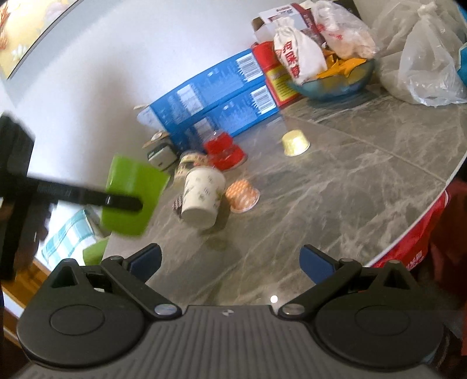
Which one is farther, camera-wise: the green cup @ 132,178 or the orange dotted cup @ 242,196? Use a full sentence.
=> Ranking the green cup @ 132,178 and the orange dotted cup @ 242,196 by depth, the farther comes out as the orange dotted cup.
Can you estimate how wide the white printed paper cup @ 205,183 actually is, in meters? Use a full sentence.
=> The width across the white printed paper cup @ 205,183 works out to 0.058m.
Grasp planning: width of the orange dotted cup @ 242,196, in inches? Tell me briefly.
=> The orange dotted cup @ 242,196 is approximately 1.9in in width.
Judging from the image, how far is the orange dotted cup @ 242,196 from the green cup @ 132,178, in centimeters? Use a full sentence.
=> A straight line from the orange dotted cup @ 242,196 to the green cup @ 132,178 would be 16.2cm long.
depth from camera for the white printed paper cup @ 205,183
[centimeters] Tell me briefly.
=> The white printed paper cup @ 205,183 sits 33.2cm from the camera.
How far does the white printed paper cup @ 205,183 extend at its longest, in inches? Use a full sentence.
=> A ruler laid along the white printed paper cup @ 205,183 would read about 3.9in.
